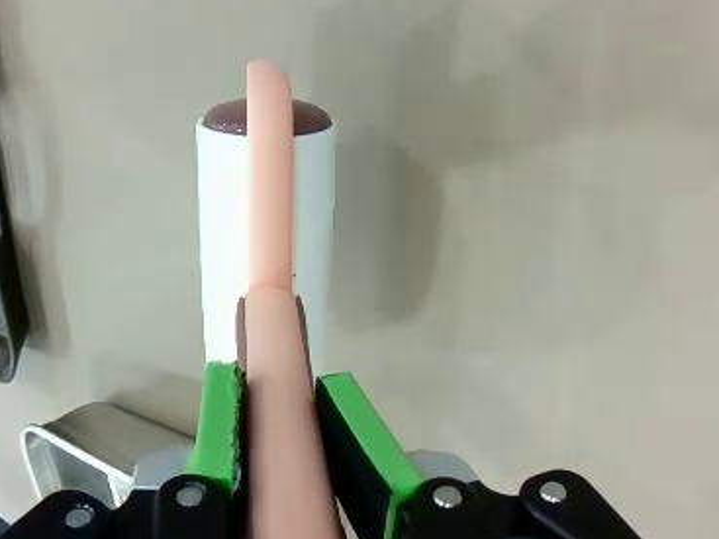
Q1. how about the roll at (224,228), is it farther than 8 centimetres from the camera
(yes/no)
A1. yes

Q2. Which is farther from the spot the photo was taken from, point (75,483) or point (604,465)?
A2. point (75,483)

Q3. Camera-to-point (518,240) range? I need it in centimetres. Just the number.
A3. 23.9

Q4. Is point (110,63) nearer to the point the photo was taken from than point (384,165)? (yes/no)
A4. no

Q5. Is point (635,204) less than 40 centimetres away from where the picture was taken? (yes/no)
A5. yes

